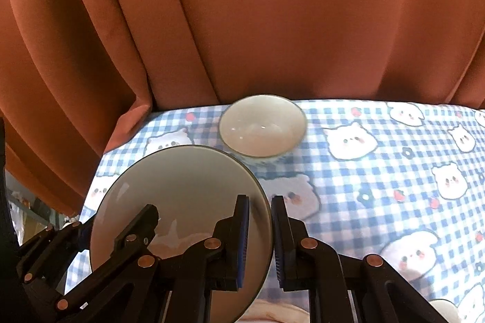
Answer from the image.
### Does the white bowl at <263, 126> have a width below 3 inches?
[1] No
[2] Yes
1

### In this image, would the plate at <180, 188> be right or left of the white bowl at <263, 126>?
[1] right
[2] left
2

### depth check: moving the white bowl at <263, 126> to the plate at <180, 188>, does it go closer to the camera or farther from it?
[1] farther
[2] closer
2

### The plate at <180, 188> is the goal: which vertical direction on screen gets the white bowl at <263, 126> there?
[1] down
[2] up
1

